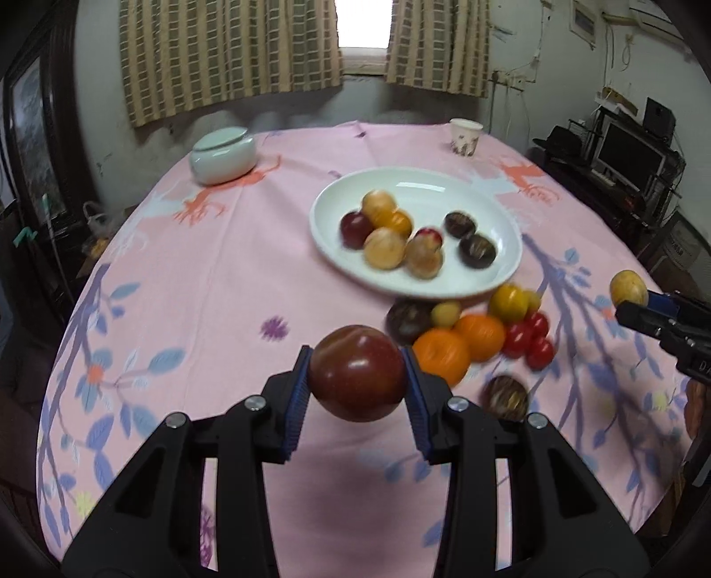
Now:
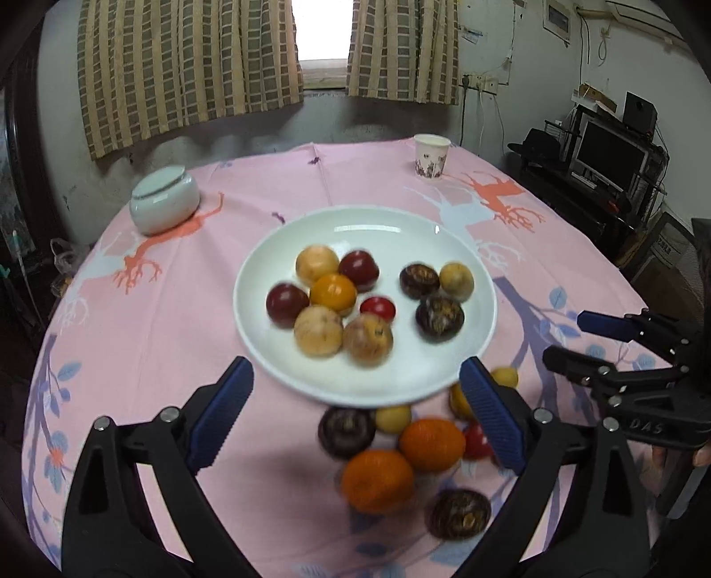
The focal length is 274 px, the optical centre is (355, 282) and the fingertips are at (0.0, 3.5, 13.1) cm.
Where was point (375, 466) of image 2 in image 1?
[442, 338]
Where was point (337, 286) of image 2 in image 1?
[399, 217]
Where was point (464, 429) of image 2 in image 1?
[503, 327]
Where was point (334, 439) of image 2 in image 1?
[401, 324]
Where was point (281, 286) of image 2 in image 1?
[353, 213]
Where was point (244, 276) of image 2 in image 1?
[318, 206]
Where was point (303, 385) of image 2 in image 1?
[377, 282]
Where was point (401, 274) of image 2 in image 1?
[446, 218]
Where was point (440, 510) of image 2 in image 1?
[488, 392]
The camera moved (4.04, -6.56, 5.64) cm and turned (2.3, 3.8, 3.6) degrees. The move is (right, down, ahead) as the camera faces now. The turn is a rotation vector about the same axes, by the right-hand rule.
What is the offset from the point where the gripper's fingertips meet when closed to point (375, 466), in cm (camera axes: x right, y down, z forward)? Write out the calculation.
In image 1: (442, 338)
Lens distortion: too large to triangulate
Estimated depth ≈ 13.7 cm
Right of the camera ≈ 1.2 cm
Down from the camera ≈ 11.0 cm
Offset = (right, down, depth) - fingertips = (1.2, 11.0, 13.7) - (0.0, 3.5, 13.1) = (1.2, 7.5, 0.6) cm
Between the fingers? no
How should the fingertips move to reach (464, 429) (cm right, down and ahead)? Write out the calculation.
In image 1: (503, 327)
Lens distortion: too large to triangulate
Estimated depth ≈ 17.6 cm
Right of the camera ≈ 8.4 cm
Down from the camera ≈ 11.3 cm
Offset = (right, down, depth) - fingertips = (8.4, 11.3, 17.6) - (0.0, 3.5, 13.1) = (8.4, 7.8, 4.5) cm
Between the fingers? no
